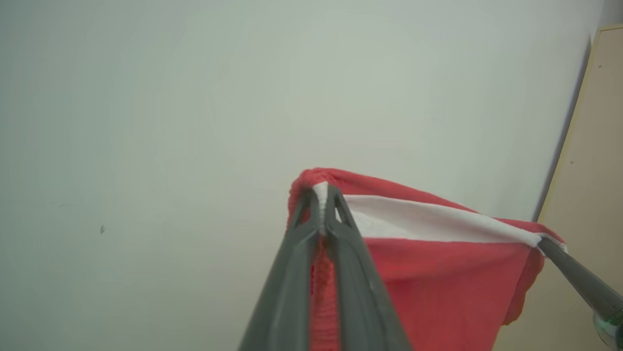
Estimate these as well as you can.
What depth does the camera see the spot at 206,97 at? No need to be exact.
Roughly 28 centimeters.
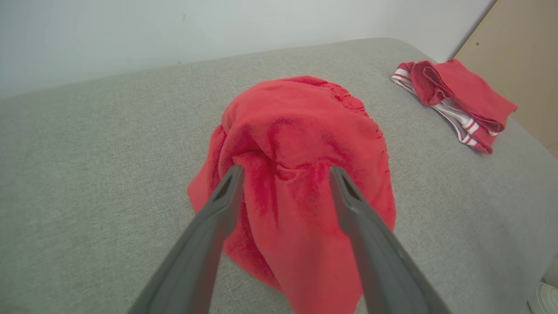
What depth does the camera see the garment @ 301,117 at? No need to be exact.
Roughly 11 centimeters.
